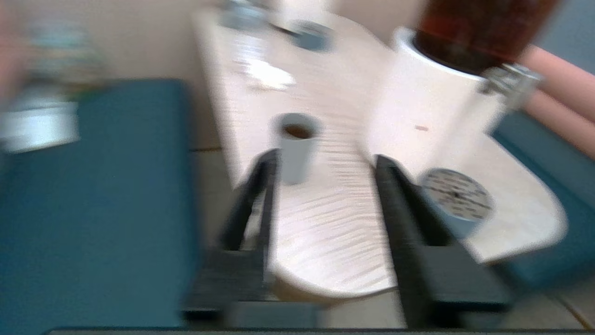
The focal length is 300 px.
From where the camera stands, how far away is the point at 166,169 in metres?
0.917

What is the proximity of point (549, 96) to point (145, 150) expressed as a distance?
1531mm

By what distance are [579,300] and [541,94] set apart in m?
0.863

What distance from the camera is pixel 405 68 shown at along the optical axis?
498 millimetres

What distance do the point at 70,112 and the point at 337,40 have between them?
3.206 feet

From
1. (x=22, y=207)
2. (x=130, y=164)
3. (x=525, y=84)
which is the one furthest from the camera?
(x=130, y=164)

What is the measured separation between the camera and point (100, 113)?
1.070 meters

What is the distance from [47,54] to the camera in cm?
105.4

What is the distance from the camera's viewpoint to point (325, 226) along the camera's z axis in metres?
0.496

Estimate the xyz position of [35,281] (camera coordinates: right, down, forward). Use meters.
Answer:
(-0.555, 0.234, 0.635)

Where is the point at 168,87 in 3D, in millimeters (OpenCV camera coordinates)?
(-537, -349, 1259)

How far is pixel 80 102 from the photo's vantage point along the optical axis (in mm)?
1103

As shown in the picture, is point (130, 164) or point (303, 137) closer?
point (303, 137)

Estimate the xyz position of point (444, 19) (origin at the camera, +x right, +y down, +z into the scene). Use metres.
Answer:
(0.218, -0.224, 0.444)

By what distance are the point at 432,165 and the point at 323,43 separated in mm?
662

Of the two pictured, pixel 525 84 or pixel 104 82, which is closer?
pixel 525 84

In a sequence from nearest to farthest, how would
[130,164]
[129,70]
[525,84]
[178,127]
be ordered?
[525,84]
[130,164]
[178,127]
[129,70]

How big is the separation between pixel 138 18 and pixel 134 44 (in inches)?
4.27

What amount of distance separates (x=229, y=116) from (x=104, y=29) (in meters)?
0.906

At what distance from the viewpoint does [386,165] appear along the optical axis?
11.6 centimetres

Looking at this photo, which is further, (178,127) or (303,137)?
(178,127)

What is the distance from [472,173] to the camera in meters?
0.681

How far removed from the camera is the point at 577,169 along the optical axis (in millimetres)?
1116
